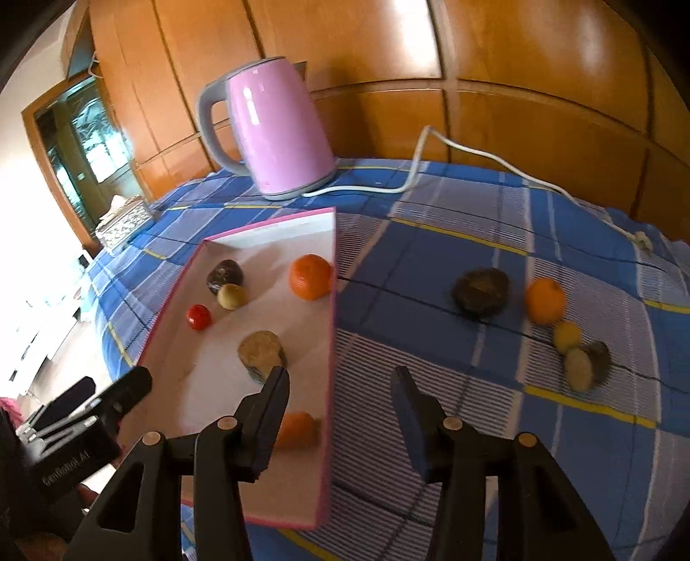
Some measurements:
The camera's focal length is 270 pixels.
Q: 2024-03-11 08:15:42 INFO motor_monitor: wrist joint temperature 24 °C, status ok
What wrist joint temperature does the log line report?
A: 24 °C
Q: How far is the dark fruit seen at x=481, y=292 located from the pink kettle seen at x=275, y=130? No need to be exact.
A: 35 cm
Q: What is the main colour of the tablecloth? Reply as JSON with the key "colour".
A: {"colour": "blue"}
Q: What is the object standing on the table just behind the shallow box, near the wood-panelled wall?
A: An electric kettle
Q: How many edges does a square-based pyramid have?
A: Eight edges
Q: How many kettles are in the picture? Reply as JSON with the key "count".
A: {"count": 1}
